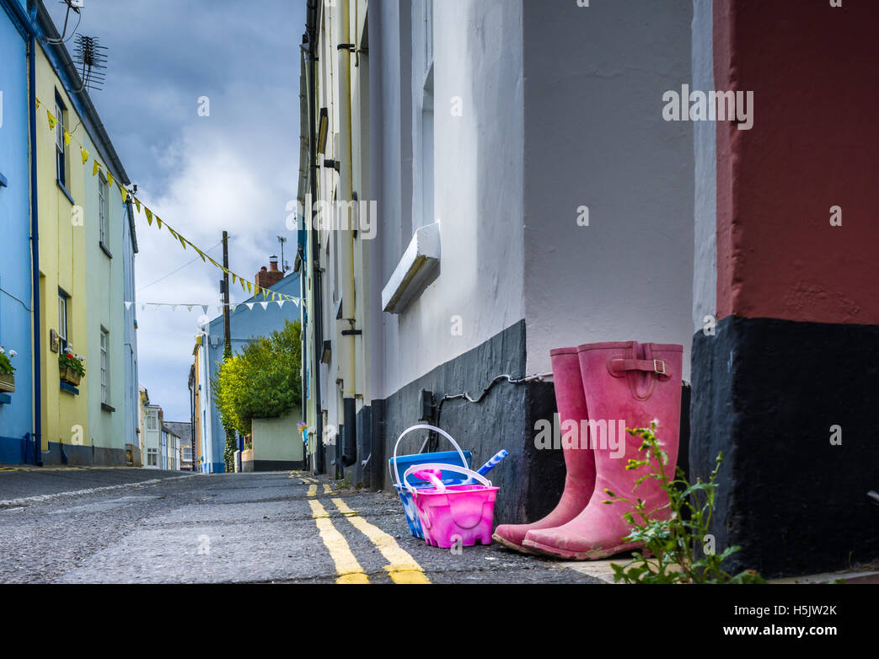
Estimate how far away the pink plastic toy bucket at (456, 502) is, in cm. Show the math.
Endpoints: (405, 487), (497, 487)
Real size ≈ 31.2 cm
Size in pixels = 497 − 405 = 92 px
Focal length ≈ 950 px
Distance = focal length × real size / size in pixels = 950 × 31.2 / 92 = 322.2 cm
